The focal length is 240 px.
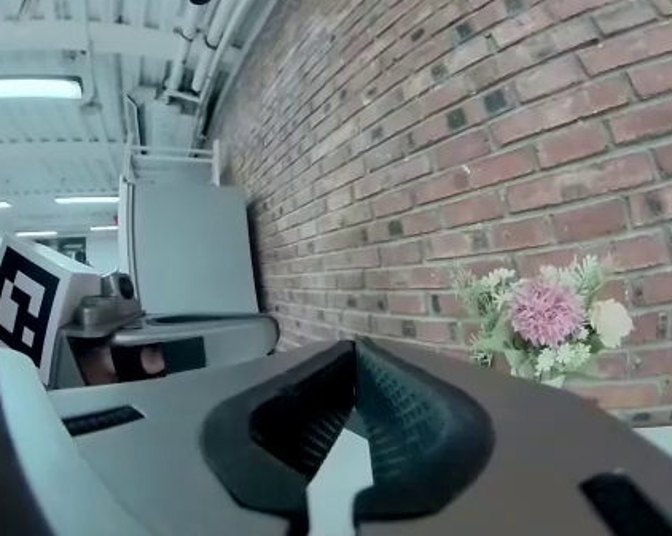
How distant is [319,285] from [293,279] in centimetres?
17.5

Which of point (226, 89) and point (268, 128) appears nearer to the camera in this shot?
point (268, 128)

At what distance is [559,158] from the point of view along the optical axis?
263mm

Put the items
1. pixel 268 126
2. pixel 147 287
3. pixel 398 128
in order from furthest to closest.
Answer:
1. pixel 268 126
2. pixel 147 287
3. pixel 398 128

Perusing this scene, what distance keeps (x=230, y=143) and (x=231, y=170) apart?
22.2 centimetres

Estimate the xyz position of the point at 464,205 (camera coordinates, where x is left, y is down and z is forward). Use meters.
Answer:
(-0.241, -0.110, 0.408)

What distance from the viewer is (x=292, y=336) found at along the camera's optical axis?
1.047 metres

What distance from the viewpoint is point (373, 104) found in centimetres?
52.3

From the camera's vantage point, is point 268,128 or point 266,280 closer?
point 268,128

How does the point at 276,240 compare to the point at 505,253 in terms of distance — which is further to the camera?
the point at 276,240

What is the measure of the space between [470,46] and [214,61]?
1.679m

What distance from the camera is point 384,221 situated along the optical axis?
1.852 feet

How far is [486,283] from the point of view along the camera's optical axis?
0.853ft

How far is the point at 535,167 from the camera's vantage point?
0.296 meters

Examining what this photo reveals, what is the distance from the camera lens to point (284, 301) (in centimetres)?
105.8

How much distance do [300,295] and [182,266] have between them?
51.0cm

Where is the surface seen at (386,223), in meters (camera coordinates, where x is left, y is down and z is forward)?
(-0.119, -0.104, 0.561)

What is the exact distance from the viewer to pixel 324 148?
2.300 ft

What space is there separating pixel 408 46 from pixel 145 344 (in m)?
0.686

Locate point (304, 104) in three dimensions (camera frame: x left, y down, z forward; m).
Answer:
(0.123, -0.587, 0.751)

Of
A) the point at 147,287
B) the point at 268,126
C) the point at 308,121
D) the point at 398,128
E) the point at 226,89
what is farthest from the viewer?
the point at 226,89

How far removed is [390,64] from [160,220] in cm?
101.4

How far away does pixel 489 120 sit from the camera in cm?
33.1
